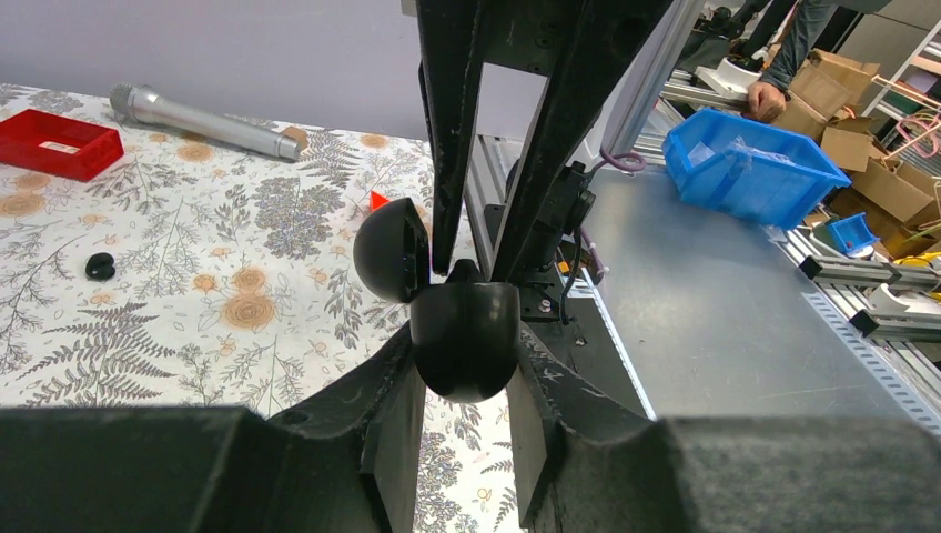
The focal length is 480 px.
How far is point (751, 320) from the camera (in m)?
0.599
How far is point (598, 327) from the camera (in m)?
0.522
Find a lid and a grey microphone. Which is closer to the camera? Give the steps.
Lid: pixel (390, 251), depth ≈ 10.2 cm
Grey microphone: pixel (199, 116), depth ≈ 59.9 cm
Compare the depths: 10.2 < 59.9
Closer to the camera: lid
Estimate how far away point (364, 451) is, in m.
0.065
